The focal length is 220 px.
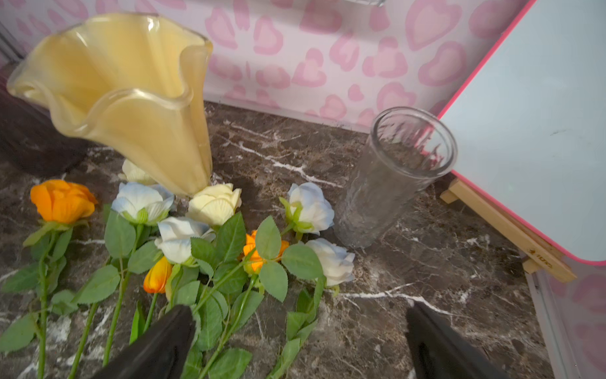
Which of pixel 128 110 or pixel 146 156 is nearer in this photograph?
pixel 128 110

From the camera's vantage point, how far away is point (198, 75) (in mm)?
204

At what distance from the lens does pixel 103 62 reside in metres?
0.215

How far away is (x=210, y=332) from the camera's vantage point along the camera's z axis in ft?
0.876

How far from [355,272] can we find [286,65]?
0.381m

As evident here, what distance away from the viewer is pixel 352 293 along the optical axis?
0.325 m

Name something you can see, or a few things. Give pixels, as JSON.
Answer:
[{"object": "clear vase", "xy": [395, 177]}]

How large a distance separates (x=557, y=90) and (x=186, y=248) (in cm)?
48.0

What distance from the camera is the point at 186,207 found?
0.347 meters

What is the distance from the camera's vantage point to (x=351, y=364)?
28.4 centimetres

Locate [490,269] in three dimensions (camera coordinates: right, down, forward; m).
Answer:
(0.295, 0.118, 0.359)

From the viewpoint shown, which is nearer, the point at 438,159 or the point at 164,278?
the point at 438,159

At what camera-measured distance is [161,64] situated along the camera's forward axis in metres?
0.241

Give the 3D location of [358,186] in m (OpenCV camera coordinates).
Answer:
(0.063, -0.003, 0.256)

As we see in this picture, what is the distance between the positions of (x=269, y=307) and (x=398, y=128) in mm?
271

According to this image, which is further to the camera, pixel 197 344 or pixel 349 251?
pixel 349 251

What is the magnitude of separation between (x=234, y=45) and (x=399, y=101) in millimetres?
347

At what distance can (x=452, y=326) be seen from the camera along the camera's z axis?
1.034 feet
